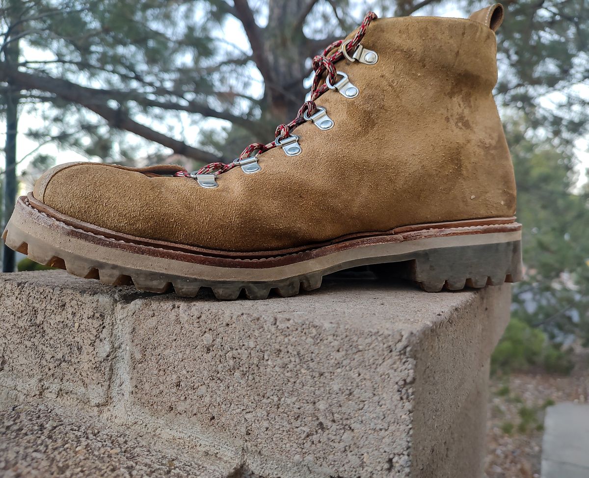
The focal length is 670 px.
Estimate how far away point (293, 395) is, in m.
0.33
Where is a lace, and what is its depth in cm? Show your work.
Pixel: (307, 107)
Endpoints: (177, 176), (376, 17)
Size in the image = √((376 − 177)² + (176 − 17)²) = 255 px
Real size ≈ 15.7 cm
Depth = focal length × real size ÷ size in the image = 670 × 15.7 ÷ 255 = 41.3 cm
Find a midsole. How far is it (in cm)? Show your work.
Pixel: (236, 269)
Endpoints: (14, 241), (519, 238)
Size in the image = √((519 − 14)² + (241 − 238)²) = 505 px
Real size ≈ 27.5 cm
Depth = focal length × real size ÷ size in the image = 670 × 27.5 ÷ 505 = 36.5 cm
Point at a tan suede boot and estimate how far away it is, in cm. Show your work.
Pixel: (314, 184)
Endpoints: (32, 258), (501, 131)
Size in the image = √((501 − 32)² + (258 − 131)²) = 486 px
Real size ≈ 29.0 cm
Depth = focal length × real size ÷ size in the image = 670 × 29.0 ÷ 486 = 40.0 cm
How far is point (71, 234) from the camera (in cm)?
34.7
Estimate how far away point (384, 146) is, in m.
0.40
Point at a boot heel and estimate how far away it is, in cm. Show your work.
Pixel: (466, 266)
Endpoints: (403, 274), (520, 260)
Size in the image = √((520 − 403)² + (274 − 260)²) = 118 px
Real size ≈ 7.1 cm
Depth = focal length × real size ÷ size in the image = 670 × 7.1 ÷ 118 = 40.3 cm
